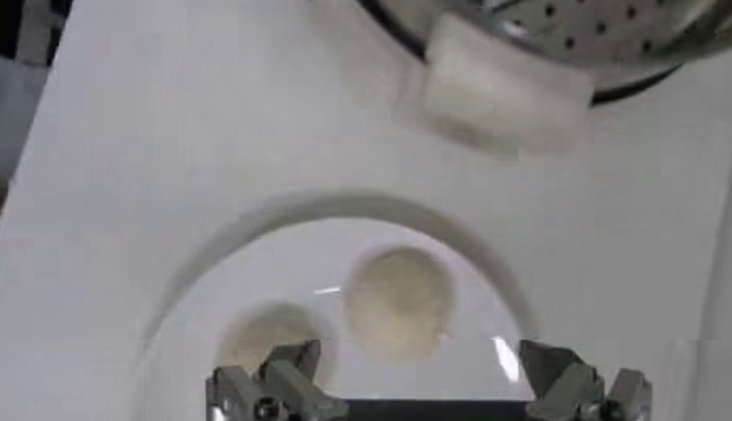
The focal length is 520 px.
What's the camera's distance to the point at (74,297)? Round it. 39cm
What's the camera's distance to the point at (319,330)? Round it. 41cm
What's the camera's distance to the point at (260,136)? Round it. 42cm
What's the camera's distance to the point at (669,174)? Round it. 47cm
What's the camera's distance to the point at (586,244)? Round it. 45cm
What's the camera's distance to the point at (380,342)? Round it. 42cm
